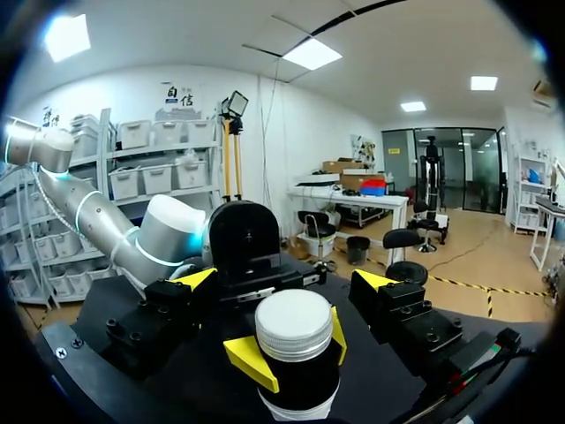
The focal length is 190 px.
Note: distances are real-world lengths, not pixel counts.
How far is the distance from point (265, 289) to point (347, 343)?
203mm

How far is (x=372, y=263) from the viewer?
1.833 metres

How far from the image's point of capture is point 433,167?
2012mm

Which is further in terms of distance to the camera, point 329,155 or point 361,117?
point 361,117

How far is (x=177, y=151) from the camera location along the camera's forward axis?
1.434 m

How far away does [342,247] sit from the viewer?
7.389 ft

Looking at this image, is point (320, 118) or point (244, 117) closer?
point (244, 117)

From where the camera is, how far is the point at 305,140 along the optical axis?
269.7cm

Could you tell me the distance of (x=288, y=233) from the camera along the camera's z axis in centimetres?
272.6

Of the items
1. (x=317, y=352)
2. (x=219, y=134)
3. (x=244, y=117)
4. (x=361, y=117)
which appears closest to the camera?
(x=317, y=352)

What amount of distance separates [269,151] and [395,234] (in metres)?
1.833

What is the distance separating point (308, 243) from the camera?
2105 mm

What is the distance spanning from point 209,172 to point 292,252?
1.302 metres

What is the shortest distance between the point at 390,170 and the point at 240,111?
4.363 metres

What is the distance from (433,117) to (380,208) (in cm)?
285.9

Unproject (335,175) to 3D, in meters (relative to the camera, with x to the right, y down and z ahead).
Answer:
(0.575, -0.442, 2.179)

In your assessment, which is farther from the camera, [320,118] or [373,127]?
[373,127]

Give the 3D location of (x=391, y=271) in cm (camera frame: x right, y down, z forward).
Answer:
(68.5, 39.4, 104.4)

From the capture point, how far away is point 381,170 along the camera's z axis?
4466mm

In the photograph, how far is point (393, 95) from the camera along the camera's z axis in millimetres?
2561

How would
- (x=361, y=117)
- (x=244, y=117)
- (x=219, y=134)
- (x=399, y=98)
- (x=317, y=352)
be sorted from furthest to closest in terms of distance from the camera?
(x=361, y=117) > (x=399, y=98) > (x=244, y=117) > (x=219, y=134) > (x=317, y=352)

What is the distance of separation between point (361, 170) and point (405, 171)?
2488mm

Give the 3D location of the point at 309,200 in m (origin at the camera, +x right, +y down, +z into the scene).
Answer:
(0.274, -0.137, 2.331)
